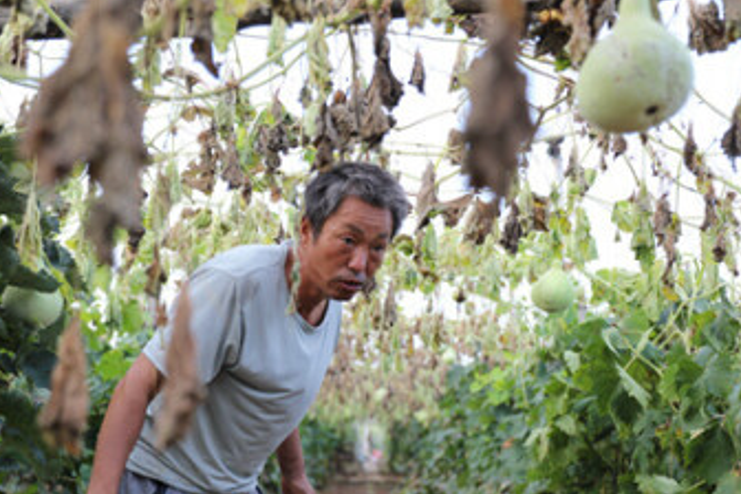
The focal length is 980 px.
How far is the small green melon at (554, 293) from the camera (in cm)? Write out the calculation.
Edges: (530, 291), (577, 291)
Real size ≈ 18.6 cm
Apparent size = 577 - 530 = 47 px
Depth = focal length * real size / apparent size = 980 * 18.6 / 47 = 387.8 cm
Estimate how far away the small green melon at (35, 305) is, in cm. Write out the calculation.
Edges: (0, 303), (64, 309)
Real size ≈ 16.1 cm
Apparent size = sqrt((64 - 0)^2 + (309 - 303)^2) = 64 px
Depth = focal length * real size / apparent size = 980 * 16.1 / 64 = 246.5 cm
